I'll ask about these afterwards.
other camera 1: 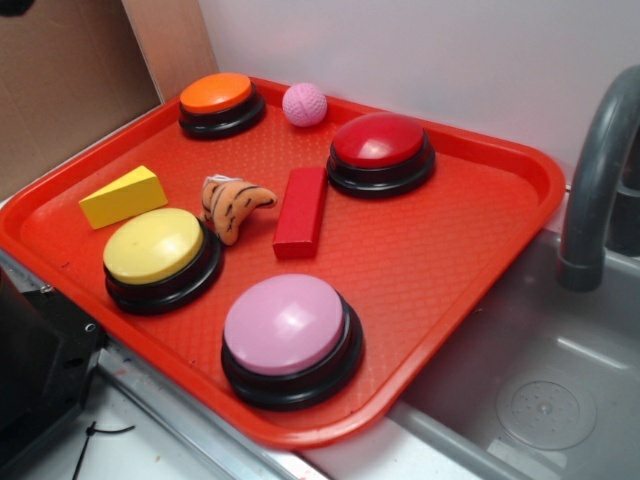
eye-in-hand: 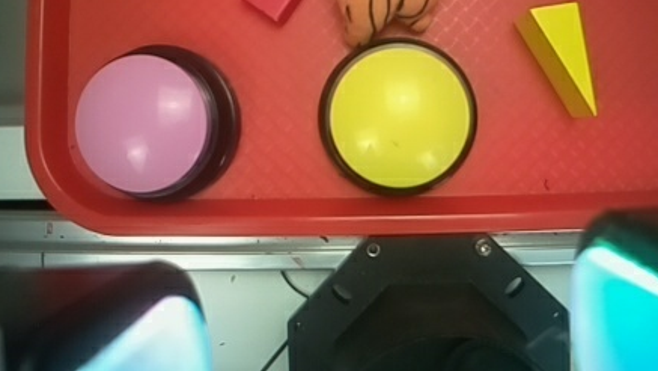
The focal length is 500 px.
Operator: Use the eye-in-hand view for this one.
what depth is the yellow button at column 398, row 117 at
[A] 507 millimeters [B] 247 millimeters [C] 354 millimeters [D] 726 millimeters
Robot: [B]
